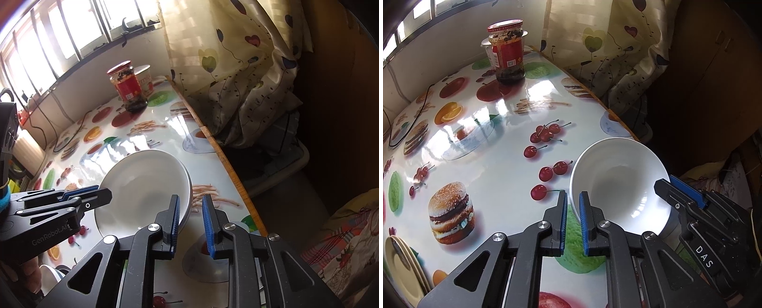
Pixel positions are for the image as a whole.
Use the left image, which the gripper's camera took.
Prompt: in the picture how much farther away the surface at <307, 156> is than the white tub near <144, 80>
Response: 14.8 cm

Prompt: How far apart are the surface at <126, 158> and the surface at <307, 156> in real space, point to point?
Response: 70.5 cm

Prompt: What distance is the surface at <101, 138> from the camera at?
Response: 32.4 cm

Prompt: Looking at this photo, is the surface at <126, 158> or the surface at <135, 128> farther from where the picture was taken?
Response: the surface at <135, 128>

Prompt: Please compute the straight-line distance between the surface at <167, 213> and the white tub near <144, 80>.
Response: 39.2 cm

